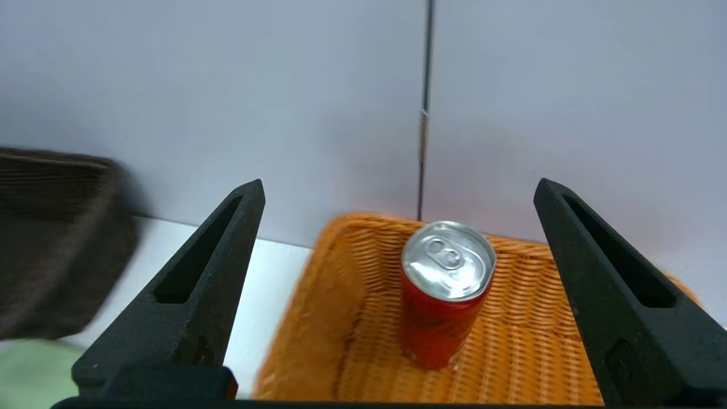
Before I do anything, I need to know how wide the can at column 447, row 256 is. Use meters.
My estimate is 0.052 m.
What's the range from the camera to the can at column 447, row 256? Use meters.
Looks like 0.232 m.
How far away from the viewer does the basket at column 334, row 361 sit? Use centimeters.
32.6 cm or so.
